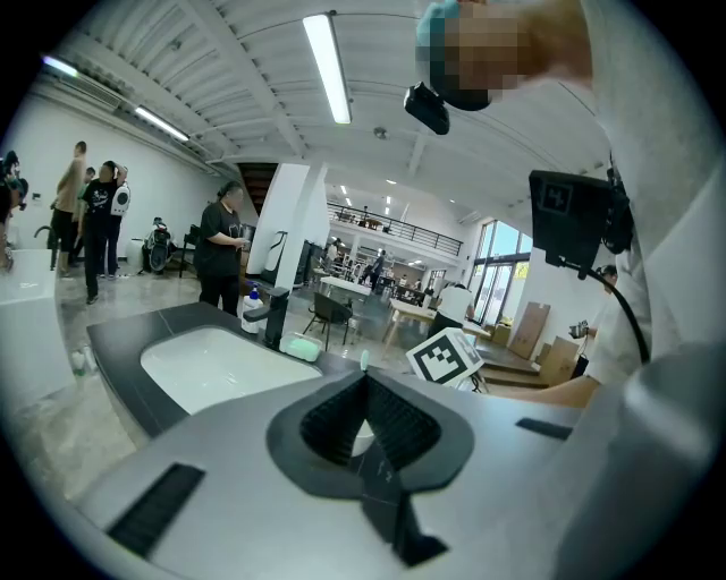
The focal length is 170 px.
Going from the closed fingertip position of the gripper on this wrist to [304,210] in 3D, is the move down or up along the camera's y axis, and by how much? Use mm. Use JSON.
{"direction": "up", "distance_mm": 1330}

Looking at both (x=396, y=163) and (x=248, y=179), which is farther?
(x=248, y=179)

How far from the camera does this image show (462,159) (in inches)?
69.21

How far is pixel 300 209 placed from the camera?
2.50 meters

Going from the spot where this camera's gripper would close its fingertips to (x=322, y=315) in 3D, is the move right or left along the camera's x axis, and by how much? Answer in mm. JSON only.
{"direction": "left", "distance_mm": 479}

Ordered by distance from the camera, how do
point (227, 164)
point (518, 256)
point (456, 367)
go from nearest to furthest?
point (456, 367) < point (227, 164) < point (518, 256)

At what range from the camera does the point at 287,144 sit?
2338mm

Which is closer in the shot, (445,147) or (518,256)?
(445,147)

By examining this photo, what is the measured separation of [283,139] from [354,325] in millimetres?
3372

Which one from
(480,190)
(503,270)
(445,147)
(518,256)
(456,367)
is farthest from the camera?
(503,270)

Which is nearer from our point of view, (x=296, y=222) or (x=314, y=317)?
(x=314, y=317)

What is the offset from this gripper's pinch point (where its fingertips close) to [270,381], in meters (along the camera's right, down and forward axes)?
(-0.241, 0.174, 0.258)

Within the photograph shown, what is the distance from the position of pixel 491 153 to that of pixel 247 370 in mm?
2790

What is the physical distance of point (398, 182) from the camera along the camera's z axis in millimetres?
2374

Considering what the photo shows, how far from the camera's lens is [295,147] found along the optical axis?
216.1cm

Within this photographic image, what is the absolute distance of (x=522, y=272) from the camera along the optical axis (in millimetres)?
3934

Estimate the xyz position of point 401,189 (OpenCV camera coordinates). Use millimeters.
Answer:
(896, -2442, 3751)

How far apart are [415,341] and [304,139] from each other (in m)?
3.82

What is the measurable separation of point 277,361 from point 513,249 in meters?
6.33

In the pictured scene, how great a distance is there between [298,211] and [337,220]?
2.12 meters

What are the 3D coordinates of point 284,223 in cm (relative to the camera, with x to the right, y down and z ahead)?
(-165.2, -138.7, 323.7)

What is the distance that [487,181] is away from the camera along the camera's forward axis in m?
1.97

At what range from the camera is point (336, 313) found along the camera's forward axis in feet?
6.17

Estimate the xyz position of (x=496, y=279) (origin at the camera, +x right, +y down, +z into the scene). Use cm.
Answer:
(425.4, -35.9, 471.4)

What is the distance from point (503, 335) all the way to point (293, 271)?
4970 millimetres

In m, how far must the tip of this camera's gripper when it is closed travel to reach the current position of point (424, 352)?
0.14

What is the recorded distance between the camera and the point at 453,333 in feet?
0.71
